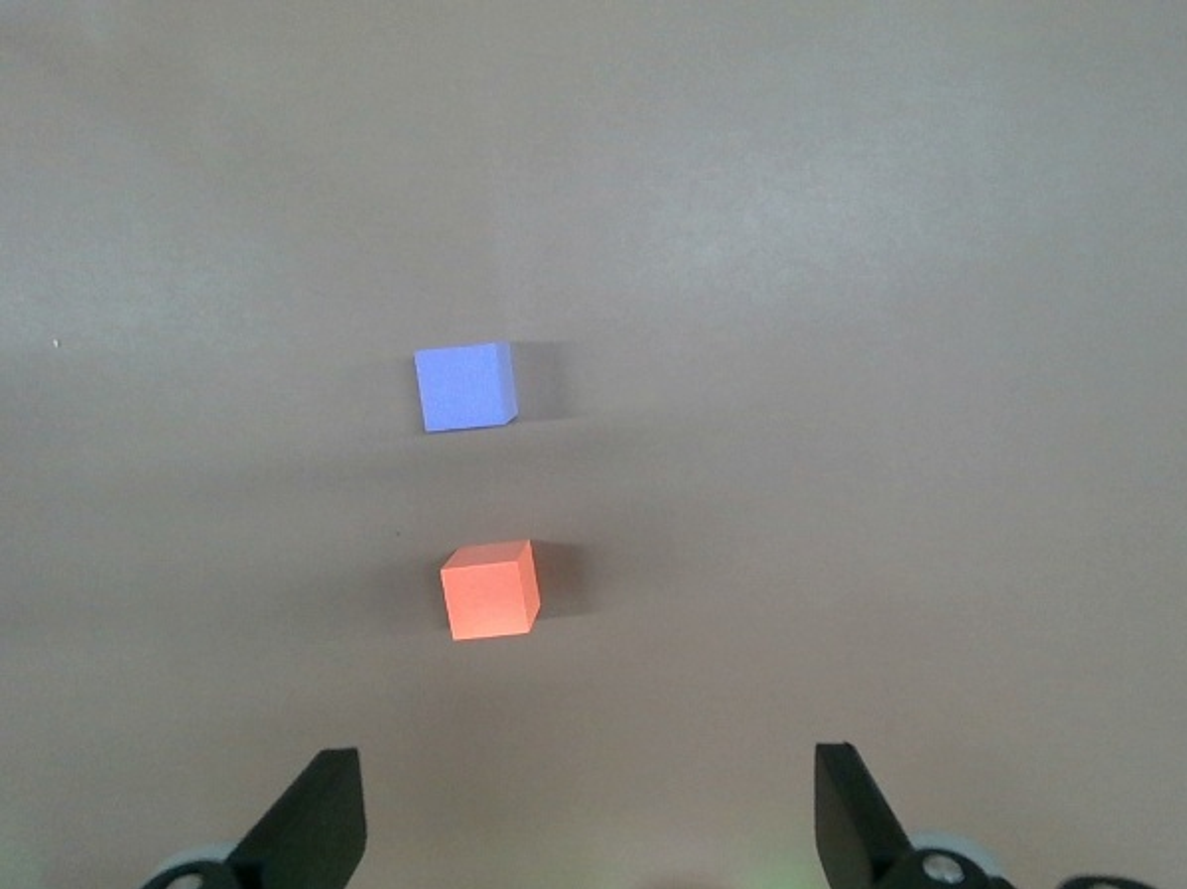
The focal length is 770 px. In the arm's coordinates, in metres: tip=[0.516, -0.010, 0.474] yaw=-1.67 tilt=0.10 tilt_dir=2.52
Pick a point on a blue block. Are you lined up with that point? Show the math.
Blue block: pixel (465, 381)
Where the gripper would land: (649, 436)
Offset right in the image ≈ -0.133 m
Offset up in the image ≈ 0.049 m
Image right, in the arm's axes = (cos(yaw), sin(yaw)) = (cos(-1.67), sin(-1.67)) = (-0.099, -0.995)
Image up, in the arm's axes = (-sin(yaw), cos(yaw)) = (0.995, -0.099)
Move = offset right * image right + offset up * image up = -0.133 * (-0.099, -0.995) + 0.049 * (0.995, -0.099) = (0.062, 0.127) m
Goal = tip + move = (0.516, -0.010) + (0.062, 0.127) = (0.578, 0.117) m
Distance to move = sqrt(0.062^2 + 0.127^2) = 0.141 m
Lined up (within 0.02 m)? 0.141 >= 0.02, so no
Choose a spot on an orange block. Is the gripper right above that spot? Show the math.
Orange block: pixel (487, 580)
Where the gripper would land: (649, 436)
Offset right in the image ≈ -0.124 m
Offset up in the image ≈ -0.104 m
Image right, in the arm's axes = (cos(yaw), sin(yaw)) = (cos(-1.67), sin(-1.67)) = (-0.099, -0.995)
Image up, in the arm's axes = (-sin(yaw), cos(yaw)) = (0.995, -0.099)
Move = offset right * image right + offset up * image up = -0.124 * (-0.099, -0.995) + (-0.104) * (0.995, -0.099) = (-0.091, 0.134) m
Goal = tip + move = (0.516, -0.010) + (-0.091, 0.134) = (0.425, 0.124) m
Distance to move = sqrt((-0.091)^2 + 0.134^2) = 0.162 m
Lined up (within 0.02 m)? 0.162 >= 0.02, so no
